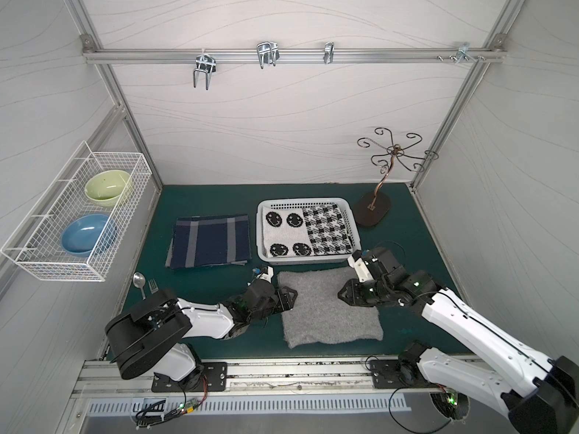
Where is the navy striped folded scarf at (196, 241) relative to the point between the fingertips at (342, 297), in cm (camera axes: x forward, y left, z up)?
23.3, 49.3, 13.5
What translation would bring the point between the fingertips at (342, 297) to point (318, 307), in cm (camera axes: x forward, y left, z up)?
6.0, 5.9, -5.2
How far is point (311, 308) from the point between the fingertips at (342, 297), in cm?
11.3
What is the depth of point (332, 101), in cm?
96.6
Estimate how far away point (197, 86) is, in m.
0.75
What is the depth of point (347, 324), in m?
0.81
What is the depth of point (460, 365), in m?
0.57
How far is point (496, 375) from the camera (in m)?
0.51
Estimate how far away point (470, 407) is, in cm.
71.0
